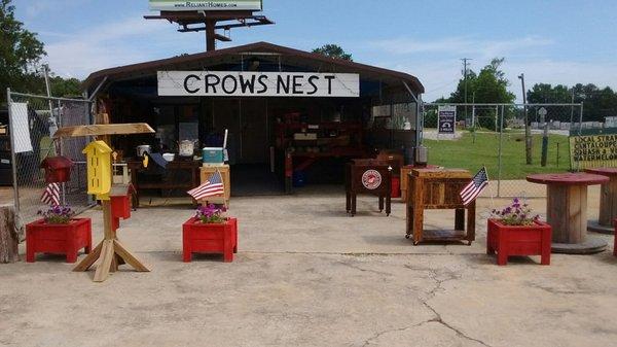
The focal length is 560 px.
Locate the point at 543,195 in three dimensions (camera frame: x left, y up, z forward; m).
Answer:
(-5.49, -0.50, 13.05)

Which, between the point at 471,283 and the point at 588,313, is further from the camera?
the point at 471,283

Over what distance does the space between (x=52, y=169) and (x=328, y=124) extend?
837cm

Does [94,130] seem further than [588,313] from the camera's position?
Yes

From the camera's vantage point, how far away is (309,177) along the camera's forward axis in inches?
614

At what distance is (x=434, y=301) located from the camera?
5293 millimetres

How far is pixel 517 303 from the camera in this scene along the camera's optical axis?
206 inches

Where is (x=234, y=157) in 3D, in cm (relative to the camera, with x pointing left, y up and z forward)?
(255, 57, 1942)

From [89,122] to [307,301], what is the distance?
25.7 ft

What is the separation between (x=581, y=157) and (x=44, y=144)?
17.6 metres

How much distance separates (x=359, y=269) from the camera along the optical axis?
21.1ft

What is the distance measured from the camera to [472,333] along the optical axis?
449 cm

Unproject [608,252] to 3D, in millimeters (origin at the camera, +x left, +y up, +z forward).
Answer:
(-3904, -1031, 7281)

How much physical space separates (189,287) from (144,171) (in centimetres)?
812

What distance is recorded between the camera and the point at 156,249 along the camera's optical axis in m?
7.43

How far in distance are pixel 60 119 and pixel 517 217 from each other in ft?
26.3

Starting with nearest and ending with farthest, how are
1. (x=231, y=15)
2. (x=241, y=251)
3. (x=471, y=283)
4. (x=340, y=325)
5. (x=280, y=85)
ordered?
(x=340, y=325)
(x=471, y=283)
(x=241, y=251)
(x=280, y=85)
(x=231, y=15)

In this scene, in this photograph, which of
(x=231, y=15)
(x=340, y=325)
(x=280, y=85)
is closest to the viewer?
(x=340, y=325)

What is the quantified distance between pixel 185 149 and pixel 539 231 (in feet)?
25.2

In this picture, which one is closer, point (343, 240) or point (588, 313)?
point (588, 313)

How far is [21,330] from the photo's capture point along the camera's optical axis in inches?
179

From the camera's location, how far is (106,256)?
6156mm

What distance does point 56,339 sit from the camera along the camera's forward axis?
437cm
